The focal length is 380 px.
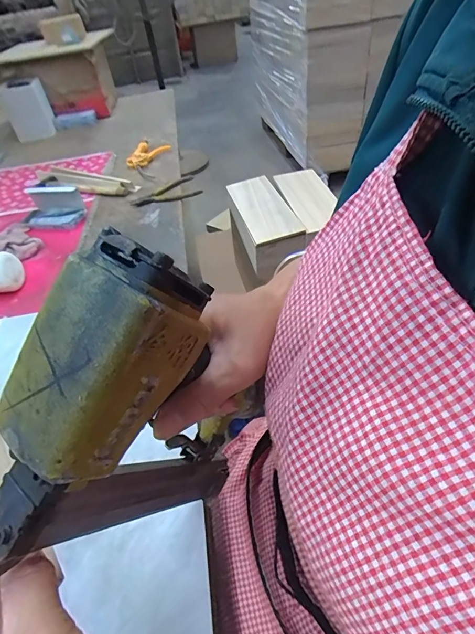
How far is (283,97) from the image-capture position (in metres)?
2.20

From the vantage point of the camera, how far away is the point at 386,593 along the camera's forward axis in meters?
0.13

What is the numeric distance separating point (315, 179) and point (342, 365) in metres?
0.86

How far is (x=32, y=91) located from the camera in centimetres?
119.0

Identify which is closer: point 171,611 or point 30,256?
point 171,611

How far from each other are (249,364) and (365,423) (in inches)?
3.35

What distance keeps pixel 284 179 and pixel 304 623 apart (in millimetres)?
876

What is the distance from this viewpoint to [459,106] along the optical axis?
0.468ft

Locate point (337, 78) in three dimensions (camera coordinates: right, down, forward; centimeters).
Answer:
(46.4, -110.4, 177.4)

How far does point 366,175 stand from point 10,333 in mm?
530

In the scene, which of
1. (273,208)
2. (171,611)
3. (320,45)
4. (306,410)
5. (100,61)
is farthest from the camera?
(320,45)

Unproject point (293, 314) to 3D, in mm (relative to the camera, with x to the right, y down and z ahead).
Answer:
(33, -2, 222)

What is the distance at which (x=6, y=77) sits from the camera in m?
1.19

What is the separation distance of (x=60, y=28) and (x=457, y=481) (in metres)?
1.76

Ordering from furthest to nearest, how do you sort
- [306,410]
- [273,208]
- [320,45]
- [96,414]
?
[320,45]
[273,208]
[306,410]
[96,414]

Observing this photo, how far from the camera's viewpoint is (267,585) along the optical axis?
0.29 meters

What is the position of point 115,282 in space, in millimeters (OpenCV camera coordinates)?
(-49, -14, 154)

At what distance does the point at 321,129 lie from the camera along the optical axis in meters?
1.91

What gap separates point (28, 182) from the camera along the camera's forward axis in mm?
1012

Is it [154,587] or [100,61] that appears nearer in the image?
[154,587]

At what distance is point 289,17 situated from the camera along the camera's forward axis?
180.8 centimetres

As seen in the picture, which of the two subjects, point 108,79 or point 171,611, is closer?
point 171,611

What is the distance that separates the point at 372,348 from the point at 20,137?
1418mm
